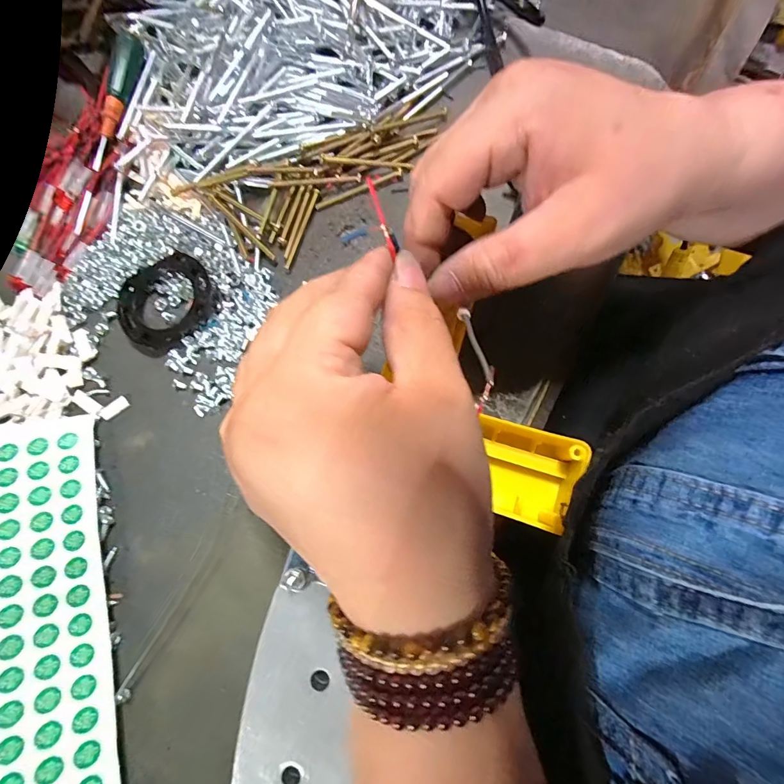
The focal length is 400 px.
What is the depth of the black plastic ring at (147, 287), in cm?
23.4
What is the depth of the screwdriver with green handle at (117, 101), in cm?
26.3
